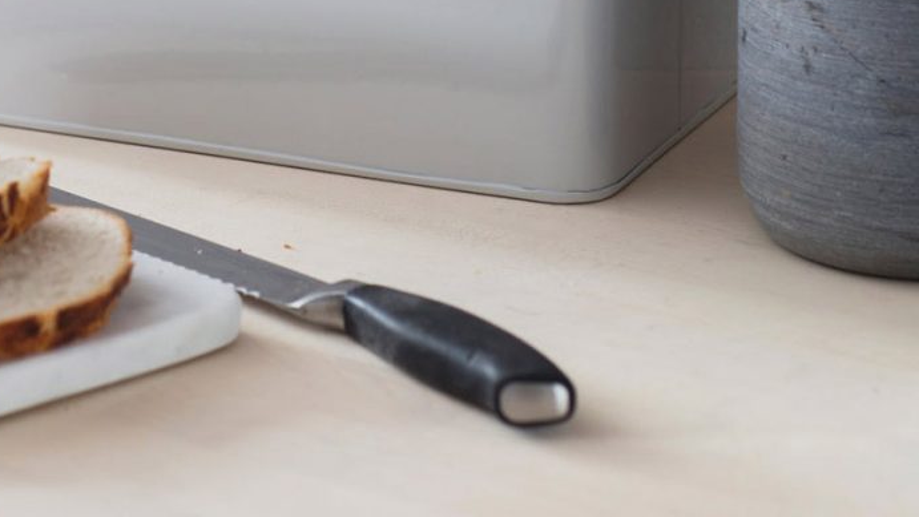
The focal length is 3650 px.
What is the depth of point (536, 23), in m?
1.148
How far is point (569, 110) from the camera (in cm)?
115.8
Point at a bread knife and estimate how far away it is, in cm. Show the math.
Location: (381, 326)
Edge pixels: (49, 194), (572, 403)
Apparent size = sqrt((572 - 49)**2 + (403 - 194)**2) = 563 px
Actual size ~ 16.0 cm
Depth = focal length * actual size / apparent size = 3650 * 16.0 / 563 = 103.7 cm
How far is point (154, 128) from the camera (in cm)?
121.5
